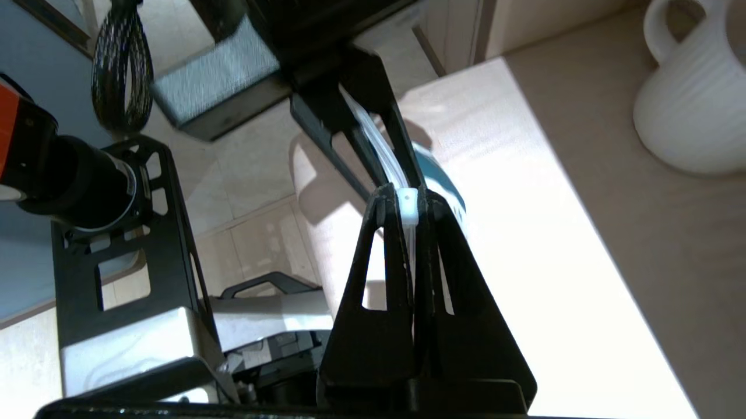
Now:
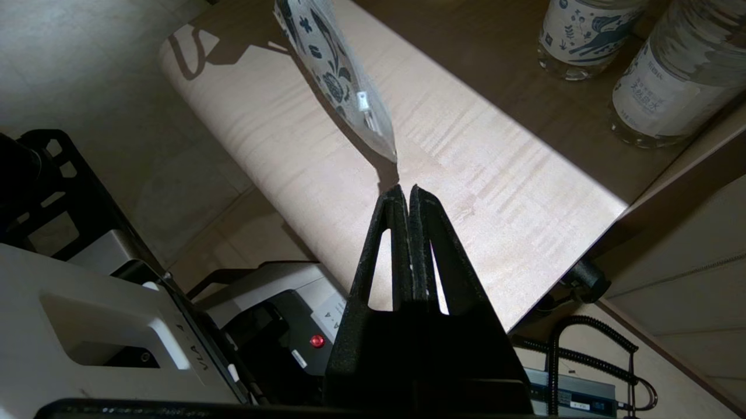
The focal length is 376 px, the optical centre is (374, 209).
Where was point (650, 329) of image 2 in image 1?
out of view
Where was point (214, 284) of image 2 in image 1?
[268, 284]
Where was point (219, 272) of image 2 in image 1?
[276, 275]
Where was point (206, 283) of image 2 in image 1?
[260, 281]
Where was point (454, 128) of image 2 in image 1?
out of view
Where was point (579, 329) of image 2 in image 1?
out of view
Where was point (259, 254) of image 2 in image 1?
hidden
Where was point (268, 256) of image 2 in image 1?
hidden
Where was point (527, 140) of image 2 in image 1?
out of view
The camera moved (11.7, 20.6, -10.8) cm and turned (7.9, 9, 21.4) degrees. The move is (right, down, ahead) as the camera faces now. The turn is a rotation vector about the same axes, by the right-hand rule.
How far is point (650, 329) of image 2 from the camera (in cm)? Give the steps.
Same point in image 1: out of view, so can't triangulate
Depth by eye ≈ 87.2 cm
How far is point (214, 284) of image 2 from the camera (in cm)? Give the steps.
Same point in image 1: (268, 284)
Lens distortion: small
With the camera's turn undone = (268, 284) rotated by (-7.9, -9, -21.4) degrees = (245, 394)
Disparity in y = 394 - 284 = 110 px
Pixels from centre = 394 - 209 = 185 px
Depth = (focal length × move down - pixels from centre × move ahead) / disparity = (376 × 20.6 - 185 × (-10.8)) / 110 = (7745.6 - (-1998)) / 110 = 9743.6 / 110 = 88.6 cm
